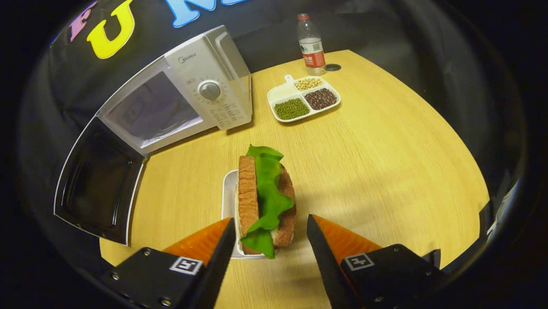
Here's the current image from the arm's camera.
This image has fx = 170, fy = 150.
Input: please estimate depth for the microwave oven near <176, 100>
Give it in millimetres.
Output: 341 mm
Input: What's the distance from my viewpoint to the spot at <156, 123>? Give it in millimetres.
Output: 392 mm
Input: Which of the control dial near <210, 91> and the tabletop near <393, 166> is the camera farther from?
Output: the control dial
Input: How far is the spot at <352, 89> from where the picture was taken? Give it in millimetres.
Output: 349 mm
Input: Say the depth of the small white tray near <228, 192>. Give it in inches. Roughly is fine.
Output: 10 in
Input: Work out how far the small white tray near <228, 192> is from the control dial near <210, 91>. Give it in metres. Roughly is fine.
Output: 0.21 m
